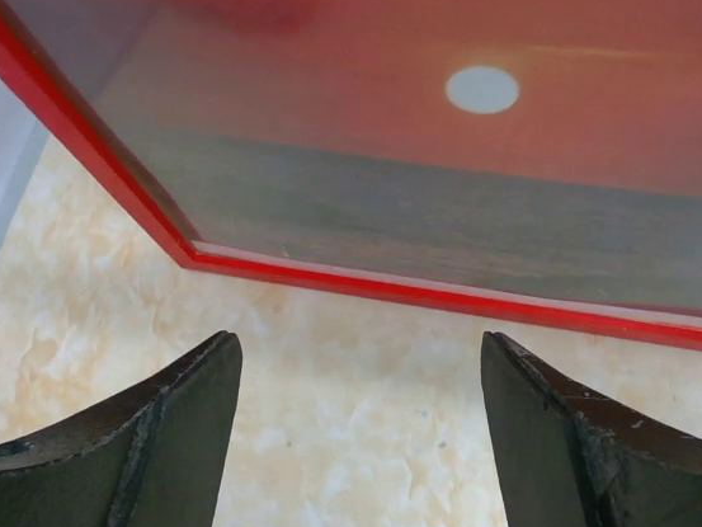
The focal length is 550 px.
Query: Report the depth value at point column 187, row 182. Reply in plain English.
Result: In camera coordinates, point column 187, row 182 has a depth of 333 mm.
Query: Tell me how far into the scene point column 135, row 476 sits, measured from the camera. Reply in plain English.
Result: Point column 135, row 476 lies at roughly 81 mm from the camera.
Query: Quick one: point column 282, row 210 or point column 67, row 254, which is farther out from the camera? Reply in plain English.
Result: Looking at point column 67, row 254 and point column 282, row 210, the one further back is point column 67, row 254.
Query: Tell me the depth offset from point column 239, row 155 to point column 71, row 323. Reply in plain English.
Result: Point column 71, row 323 is more remote from the camera than point column 239, row 155 by 160 mm.
